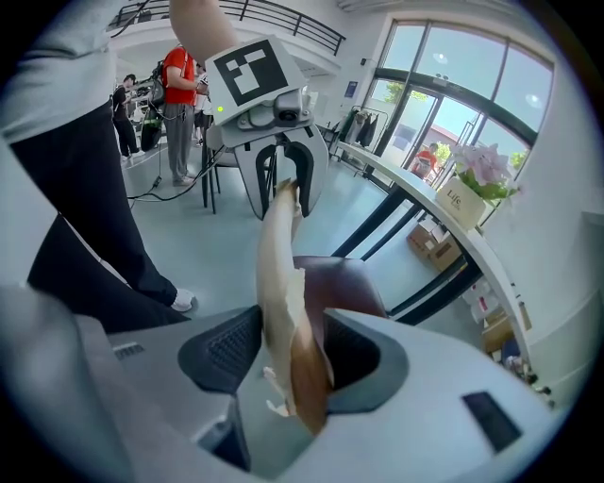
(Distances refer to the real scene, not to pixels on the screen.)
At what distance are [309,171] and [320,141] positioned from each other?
0.040m

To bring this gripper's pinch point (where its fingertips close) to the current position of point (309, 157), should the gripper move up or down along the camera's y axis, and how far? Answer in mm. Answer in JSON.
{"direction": "up", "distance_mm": 154}

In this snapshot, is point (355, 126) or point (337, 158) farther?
point (337, 158)

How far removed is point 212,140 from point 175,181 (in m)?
0.895

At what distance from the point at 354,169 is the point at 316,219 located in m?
2.812

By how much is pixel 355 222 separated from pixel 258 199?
1690mm

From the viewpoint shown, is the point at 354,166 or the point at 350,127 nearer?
the point at 350,127

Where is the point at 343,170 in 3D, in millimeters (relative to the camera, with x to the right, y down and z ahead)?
(1158, -1668, 3069)

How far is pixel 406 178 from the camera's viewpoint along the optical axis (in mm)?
288

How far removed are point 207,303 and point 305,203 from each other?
77.6 centimetres

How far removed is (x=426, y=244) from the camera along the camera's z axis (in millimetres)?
1534

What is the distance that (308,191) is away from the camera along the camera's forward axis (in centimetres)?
17.2

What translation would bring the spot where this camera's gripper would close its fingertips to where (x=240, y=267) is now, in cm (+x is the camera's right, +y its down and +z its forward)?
(-33.0, 11.6, 74.1)

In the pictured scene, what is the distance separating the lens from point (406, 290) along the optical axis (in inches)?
44.05

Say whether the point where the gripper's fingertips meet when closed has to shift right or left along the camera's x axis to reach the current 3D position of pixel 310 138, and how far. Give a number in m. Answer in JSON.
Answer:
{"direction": "right", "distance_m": 0.027}

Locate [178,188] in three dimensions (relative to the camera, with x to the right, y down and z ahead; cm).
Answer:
(-119.4, -54.3, 118.6)

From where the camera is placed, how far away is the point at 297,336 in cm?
7.7

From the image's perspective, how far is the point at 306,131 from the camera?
14.3 cm

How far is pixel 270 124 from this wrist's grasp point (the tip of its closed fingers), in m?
0.177

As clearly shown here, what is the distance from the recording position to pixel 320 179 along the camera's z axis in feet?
0.553

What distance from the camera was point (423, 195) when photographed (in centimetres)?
21.0

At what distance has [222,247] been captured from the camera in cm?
90.3

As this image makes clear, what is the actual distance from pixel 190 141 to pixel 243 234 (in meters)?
1.127

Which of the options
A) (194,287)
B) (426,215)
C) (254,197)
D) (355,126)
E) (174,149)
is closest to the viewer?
(254,197)

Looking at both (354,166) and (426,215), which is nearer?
(426,215)

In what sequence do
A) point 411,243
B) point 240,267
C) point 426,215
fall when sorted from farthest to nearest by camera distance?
point 426,215
point 411,243
point 240,267

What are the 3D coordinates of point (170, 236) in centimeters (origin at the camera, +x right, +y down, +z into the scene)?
(-89.3, -3.0, 83.5)
